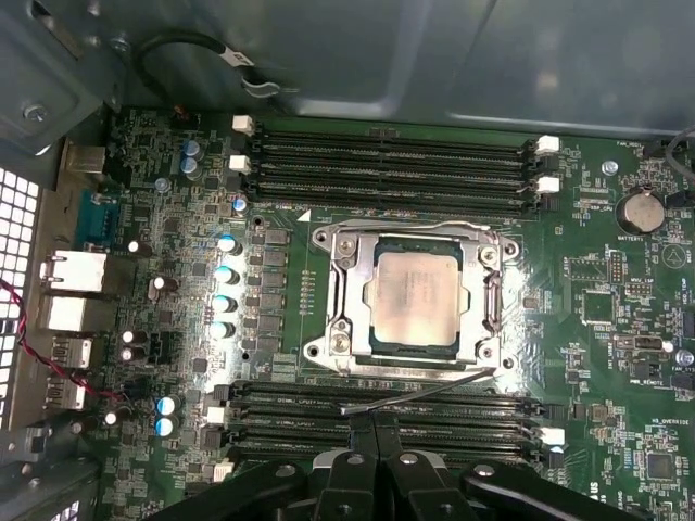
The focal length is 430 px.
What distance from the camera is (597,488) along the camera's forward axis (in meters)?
0.200

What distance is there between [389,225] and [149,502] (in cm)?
17.1

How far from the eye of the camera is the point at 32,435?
174 millimetres

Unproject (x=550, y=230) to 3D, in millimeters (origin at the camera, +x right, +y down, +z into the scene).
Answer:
(103, -18, 216)

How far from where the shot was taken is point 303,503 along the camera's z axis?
0.339 feet

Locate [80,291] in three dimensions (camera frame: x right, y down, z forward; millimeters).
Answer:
(-112, 11, 181)

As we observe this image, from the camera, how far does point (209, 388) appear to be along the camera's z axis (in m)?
0.203

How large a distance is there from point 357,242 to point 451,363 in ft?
0.236

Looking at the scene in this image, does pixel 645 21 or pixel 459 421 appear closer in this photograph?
pixel 645 21

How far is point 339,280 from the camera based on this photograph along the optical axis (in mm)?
206

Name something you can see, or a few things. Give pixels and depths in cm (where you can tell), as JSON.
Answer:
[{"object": "cpu cover", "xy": [339, 284], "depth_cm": 20.6}, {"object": "thin wire locking lever", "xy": [434, 389]}]

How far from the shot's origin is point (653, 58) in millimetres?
163

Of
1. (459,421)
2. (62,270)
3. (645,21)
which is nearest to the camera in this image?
(645,21)

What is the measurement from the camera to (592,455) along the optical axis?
0.663 feet

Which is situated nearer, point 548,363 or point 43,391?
point 43,391

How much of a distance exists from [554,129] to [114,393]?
0.244 m

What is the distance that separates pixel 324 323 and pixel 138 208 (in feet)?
0.357

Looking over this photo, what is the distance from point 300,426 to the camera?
0.656 ft
